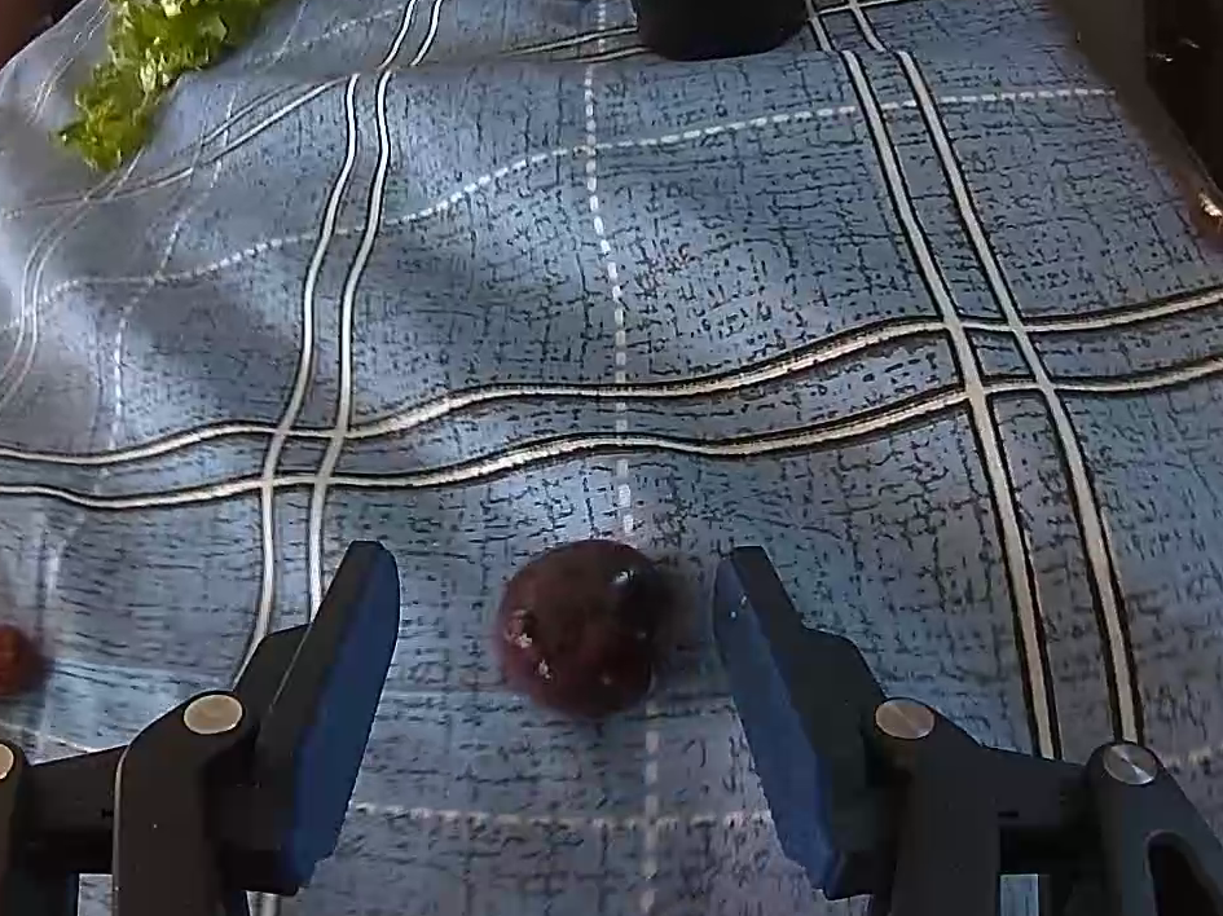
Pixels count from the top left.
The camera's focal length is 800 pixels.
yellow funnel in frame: false
grip width for the dark purple round fruit: 0.03m
